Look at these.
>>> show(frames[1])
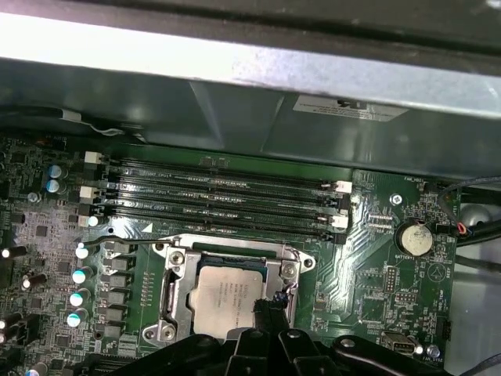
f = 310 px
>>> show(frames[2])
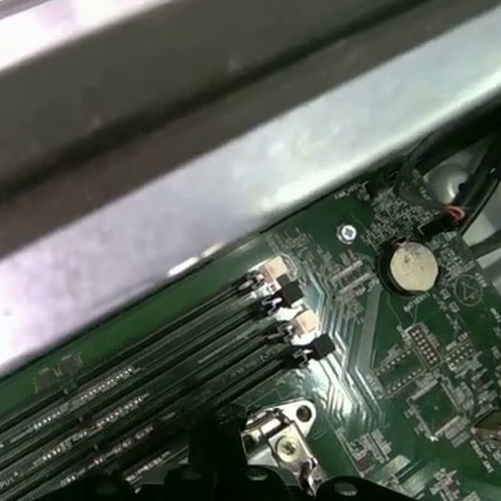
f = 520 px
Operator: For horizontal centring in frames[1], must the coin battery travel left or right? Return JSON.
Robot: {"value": "left"}
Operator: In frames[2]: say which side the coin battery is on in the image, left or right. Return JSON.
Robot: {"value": "right"}
